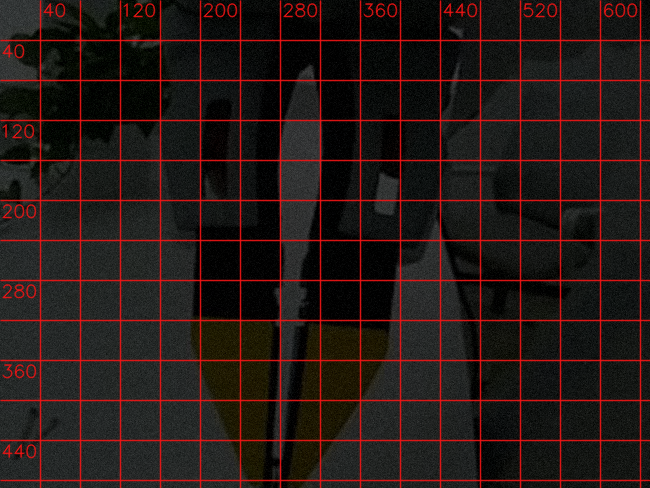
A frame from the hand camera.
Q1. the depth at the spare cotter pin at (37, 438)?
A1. Its depth is about 28.0 cm.

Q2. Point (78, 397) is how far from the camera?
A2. It's roughly 32.8 cm from the lens.

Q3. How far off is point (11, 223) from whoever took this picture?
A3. About 68.1 cm from the camera.

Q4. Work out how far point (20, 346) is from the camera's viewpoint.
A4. Depth: 37.7 cm.

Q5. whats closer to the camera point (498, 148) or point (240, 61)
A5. Point (240, 61) is in front.

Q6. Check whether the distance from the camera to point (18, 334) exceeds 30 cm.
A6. yes

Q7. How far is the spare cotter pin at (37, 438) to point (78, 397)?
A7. Straight line: 5.1 cm.

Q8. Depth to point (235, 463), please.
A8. Maybe 28.9 cm.

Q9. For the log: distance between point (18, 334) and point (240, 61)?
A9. It's about 39.1 cm.

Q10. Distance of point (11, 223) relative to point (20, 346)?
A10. About 39.6 cm.

